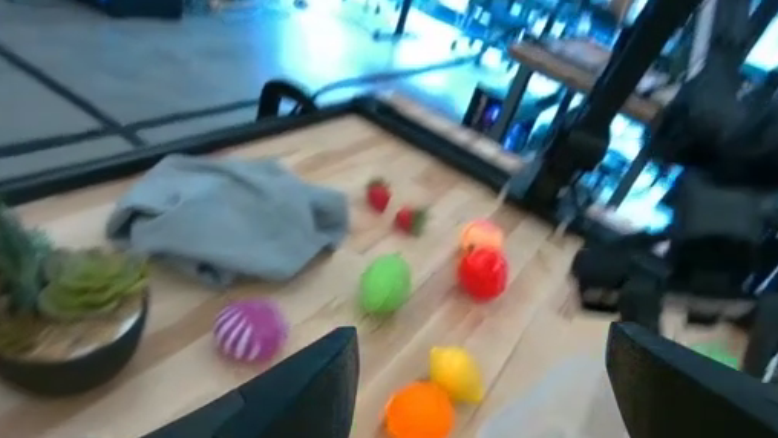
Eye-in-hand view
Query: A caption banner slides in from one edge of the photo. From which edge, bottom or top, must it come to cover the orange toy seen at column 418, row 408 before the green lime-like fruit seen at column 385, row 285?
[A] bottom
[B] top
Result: [A]
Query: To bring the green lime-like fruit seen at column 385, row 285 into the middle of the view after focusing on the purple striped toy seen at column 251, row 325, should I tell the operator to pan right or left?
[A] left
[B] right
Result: [B]
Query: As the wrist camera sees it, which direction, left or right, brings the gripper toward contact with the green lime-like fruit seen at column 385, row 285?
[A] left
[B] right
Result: [A]
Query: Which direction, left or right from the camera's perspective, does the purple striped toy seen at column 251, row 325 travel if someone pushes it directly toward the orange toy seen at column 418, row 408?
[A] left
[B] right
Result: [B]
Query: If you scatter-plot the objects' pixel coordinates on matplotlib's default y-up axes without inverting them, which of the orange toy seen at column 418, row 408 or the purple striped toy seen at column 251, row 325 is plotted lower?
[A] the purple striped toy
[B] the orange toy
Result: [A]
